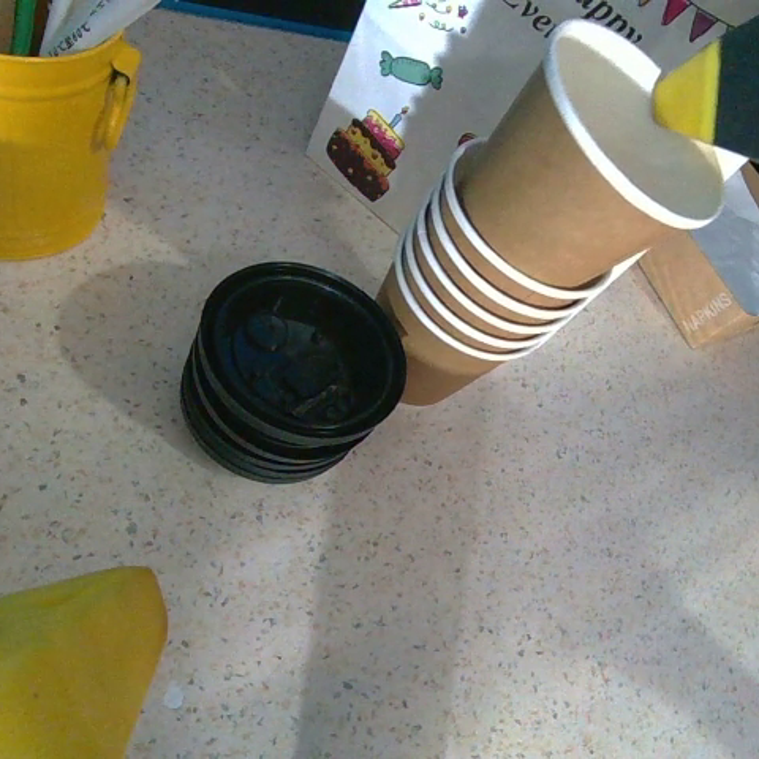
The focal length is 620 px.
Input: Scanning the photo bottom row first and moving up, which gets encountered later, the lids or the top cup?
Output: The top cup
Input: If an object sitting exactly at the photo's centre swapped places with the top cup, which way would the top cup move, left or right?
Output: Left
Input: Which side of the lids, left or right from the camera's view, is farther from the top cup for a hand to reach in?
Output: Left
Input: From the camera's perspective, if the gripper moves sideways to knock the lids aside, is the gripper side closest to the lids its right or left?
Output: Left
